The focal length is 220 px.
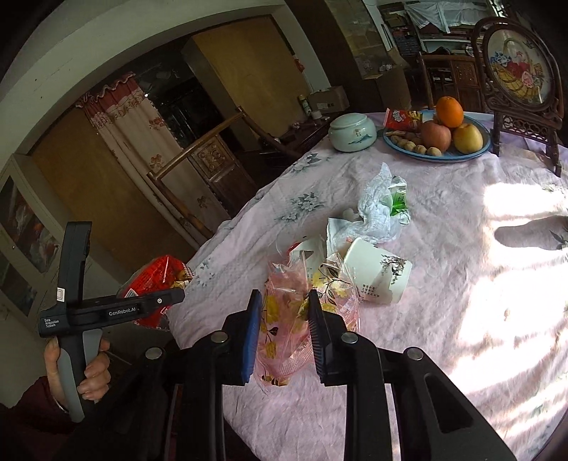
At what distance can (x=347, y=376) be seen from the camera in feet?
0.218

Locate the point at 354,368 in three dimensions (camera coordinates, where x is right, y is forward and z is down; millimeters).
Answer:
(24, 63, 43)

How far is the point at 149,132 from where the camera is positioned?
1276 millimetres

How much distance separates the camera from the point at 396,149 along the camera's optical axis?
0.439 meters

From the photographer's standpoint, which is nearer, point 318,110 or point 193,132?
point 318,110

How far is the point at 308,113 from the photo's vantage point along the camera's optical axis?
7.018 feet

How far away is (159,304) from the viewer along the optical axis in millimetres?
195

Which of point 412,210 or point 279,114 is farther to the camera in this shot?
point 279,114

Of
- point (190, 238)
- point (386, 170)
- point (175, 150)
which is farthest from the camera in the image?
point (190, 238)

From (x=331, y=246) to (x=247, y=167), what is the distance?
200.8cm

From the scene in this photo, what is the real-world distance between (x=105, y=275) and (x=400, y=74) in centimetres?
376.1

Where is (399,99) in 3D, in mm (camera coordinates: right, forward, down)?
(1428, 2029, -1774)

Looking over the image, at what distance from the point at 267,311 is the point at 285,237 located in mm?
286

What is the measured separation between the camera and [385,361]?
0.226ft

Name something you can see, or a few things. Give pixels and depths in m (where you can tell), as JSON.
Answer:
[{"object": "fruit plate", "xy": [460, 157], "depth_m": 0.325}, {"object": "lidded ceramic jar", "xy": [351, 133], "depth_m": 0.499}, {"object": "tipped paper cup", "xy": [376, 269], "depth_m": 0.244}, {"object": "stand", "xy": [518, 71]}, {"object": "crumpled white plastic bag", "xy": [380, 209], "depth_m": 0.294}]

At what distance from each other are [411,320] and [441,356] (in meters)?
0.063

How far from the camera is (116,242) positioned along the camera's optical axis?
1331mm

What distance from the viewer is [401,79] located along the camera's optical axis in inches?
78.99
